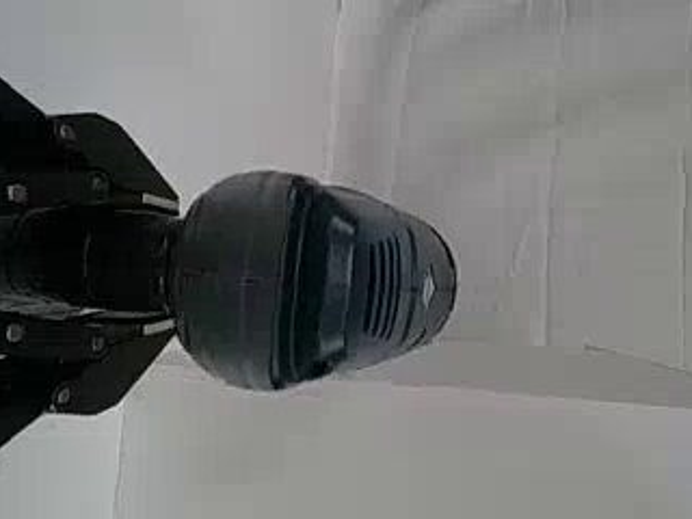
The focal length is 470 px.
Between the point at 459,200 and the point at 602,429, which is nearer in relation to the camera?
the point at 602,429

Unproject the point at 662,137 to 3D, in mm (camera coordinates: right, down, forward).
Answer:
(564, -218, 804)

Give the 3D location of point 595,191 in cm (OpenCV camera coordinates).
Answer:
(44.5, -12.1, 81.1)

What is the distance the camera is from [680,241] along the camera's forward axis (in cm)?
78.4

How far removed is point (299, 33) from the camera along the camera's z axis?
68.9 cm

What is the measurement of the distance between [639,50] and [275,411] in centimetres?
92.5

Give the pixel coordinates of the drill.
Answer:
(241, 280)

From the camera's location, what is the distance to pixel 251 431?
0.266 meters

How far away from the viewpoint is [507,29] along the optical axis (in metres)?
0.859

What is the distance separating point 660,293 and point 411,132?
1.707 feet

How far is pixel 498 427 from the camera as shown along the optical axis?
0.813ft

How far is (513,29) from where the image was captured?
0.857 metres

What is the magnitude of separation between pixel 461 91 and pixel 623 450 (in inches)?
29.54

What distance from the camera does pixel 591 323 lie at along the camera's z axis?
2.600 ft

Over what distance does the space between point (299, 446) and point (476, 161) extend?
702mm

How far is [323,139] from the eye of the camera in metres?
0.820

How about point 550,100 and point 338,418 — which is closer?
point 338,418

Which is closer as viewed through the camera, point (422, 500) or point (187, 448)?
point (422, 500)
